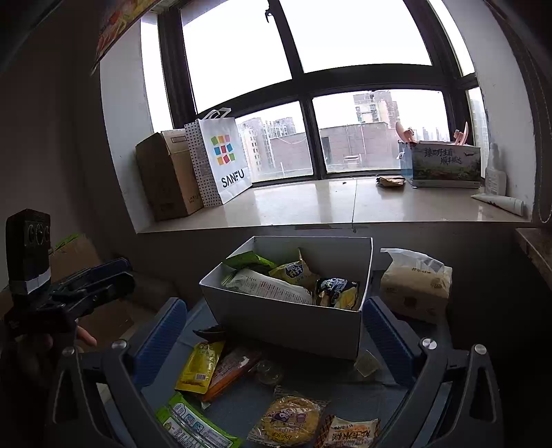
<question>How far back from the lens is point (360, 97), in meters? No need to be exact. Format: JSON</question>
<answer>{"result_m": 0.75}</answer>
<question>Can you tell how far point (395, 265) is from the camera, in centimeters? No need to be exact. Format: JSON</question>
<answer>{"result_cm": 35}</answer>
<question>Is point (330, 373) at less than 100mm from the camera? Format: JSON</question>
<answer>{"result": false}</answer>
